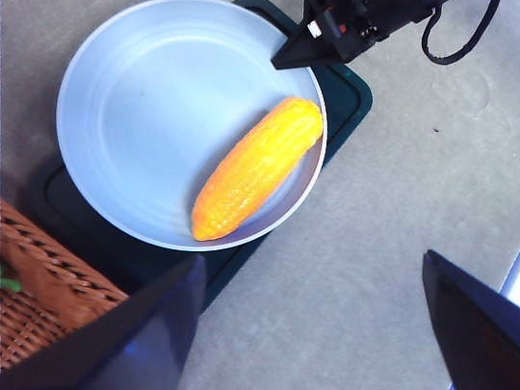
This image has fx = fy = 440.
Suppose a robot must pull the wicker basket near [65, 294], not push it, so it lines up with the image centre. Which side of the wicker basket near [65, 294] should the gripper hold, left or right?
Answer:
Right
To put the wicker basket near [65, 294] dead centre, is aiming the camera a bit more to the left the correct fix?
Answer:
Yes
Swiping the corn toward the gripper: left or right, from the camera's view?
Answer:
Right
